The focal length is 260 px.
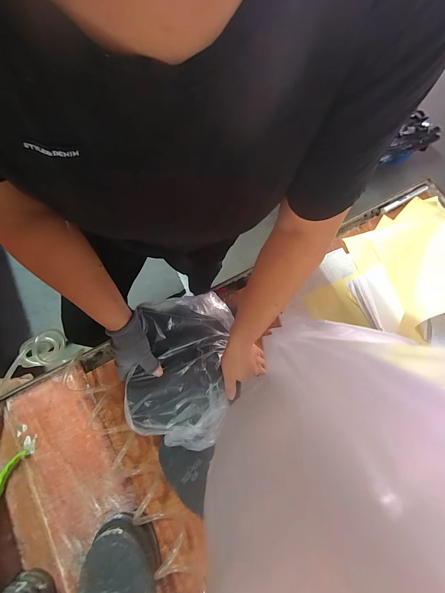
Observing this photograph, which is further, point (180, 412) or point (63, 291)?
point (180, 412)

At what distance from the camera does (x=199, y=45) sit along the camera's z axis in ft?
0.516

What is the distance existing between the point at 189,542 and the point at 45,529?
239 mm

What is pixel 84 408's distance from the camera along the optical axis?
48.8cm

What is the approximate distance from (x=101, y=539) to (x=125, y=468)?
0.095 metres

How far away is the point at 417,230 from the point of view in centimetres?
61.4

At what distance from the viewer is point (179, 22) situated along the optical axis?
5.91 inches

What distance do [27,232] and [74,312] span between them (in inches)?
12.18

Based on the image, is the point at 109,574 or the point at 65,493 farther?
the point at 65,493

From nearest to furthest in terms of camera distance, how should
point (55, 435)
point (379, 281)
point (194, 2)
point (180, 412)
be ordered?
point (194, 2)
point (180, 412)
point (55, 435)
point (379, 281)

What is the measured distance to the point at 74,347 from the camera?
0.564 metres

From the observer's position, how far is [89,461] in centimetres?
46.8

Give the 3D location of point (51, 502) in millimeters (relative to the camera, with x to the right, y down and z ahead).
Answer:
(-287, 345, 444)

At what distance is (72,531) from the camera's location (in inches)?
17.16

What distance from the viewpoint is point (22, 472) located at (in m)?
0.457

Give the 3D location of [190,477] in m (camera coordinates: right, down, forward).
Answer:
(-0.053, 0.299, 0.436)

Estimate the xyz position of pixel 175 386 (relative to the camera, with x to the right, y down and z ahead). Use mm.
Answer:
(-78, 150, 442)

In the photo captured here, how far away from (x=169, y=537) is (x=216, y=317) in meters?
0.371

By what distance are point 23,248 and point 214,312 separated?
0.292 metres

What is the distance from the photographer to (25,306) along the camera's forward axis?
116.5 centimetres

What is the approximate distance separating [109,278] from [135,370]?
159 millimetres

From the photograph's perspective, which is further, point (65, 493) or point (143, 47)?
point (65, 493)

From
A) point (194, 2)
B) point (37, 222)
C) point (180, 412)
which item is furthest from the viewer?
point (180, 412)
